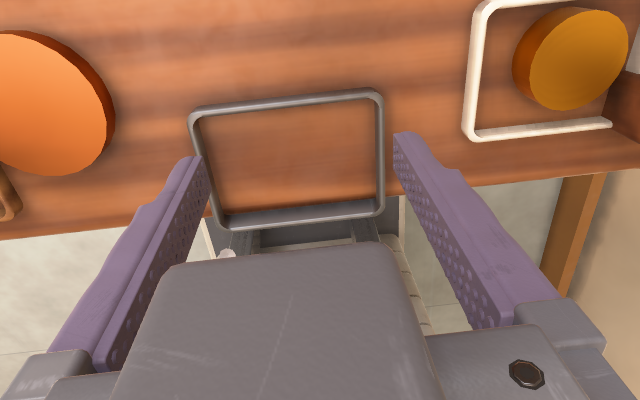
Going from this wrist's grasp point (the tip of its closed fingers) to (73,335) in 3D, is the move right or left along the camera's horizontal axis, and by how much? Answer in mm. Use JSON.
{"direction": "left", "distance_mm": 45}

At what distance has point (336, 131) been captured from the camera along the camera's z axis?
332 millimetres

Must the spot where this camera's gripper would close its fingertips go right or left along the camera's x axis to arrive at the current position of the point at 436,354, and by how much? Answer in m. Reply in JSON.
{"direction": "right", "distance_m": 0.027}

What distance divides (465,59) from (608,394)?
292 millimetres

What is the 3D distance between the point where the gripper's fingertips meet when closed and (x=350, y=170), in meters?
0.189

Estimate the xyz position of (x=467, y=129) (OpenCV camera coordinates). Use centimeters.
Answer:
(12.5, -6.0, 32.4)

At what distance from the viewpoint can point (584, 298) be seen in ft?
4.490

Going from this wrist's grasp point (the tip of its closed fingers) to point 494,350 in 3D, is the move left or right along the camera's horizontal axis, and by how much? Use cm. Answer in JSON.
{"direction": "right", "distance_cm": 3.6}

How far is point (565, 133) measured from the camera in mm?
346

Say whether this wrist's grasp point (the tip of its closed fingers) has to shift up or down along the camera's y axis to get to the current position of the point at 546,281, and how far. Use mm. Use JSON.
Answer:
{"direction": "down", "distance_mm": 35}

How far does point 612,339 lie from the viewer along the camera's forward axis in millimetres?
1253

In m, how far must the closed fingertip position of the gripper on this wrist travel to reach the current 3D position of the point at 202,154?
0.179

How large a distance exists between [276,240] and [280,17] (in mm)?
826

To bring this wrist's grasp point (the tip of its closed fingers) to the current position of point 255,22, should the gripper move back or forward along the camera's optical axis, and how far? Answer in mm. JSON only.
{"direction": "forward", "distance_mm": 116}

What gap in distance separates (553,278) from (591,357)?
1.575m

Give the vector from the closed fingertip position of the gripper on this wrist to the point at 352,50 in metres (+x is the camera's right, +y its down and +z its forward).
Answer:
(0.034, -0.099, 0.130)

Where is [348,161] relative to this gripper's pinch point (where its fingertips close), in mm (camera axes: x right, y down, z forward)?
(34, -18, 180)

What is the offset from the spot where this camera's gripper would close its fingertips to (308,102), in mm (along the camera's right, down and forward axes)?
(0, -60, 134)

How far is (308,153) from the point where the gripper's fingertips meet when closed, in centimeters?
17.5

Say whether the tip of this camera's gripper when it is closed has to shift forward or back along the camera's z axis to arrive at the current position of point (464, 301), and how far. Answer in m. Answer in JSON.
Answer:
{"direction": "back", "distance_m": 0.071}
